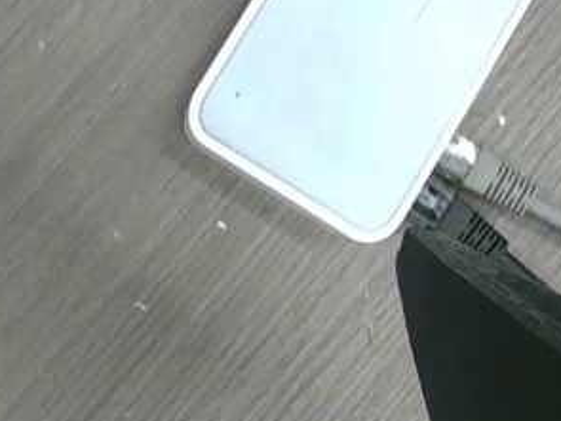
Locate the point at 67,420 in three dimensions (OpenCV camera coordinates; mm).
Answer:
(-65, 63, 246)

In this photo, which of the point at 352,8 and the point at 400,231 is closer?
the point at 352,8

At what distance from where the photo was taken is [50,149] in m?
0.244

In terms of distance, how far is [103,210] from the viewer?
0.811ft

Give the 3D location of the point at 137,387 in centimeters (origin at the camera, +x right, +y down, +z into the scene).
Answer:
(-4.4, 5.3, 25.0)

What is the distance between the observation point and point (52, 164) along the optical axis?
0.801 ft

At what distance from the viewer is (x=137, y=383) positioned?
25.0cm

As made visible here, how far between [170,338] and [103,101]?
7.5 centimetres

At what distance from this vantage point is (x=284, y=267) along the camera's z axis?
0.845 ft

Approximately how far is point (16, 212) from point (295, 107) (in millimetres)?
90

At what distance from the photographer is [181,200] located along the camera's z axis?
25.2cm

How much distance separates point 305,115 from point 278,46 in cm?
2.1

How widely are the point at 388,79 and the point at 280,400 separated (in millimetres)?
102

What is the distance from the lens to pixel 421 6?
24.1 centimetres

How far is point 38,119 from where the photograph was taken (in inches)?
9.57

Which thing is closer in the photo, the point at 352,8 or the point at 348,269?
the point at 352,8

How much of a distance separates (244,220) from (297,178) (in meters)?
0.029

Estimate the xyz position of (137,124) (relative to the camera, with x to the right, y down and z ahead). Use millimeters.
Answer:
(-44, -26, 249)

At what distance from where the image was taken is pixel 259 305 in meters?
0.256
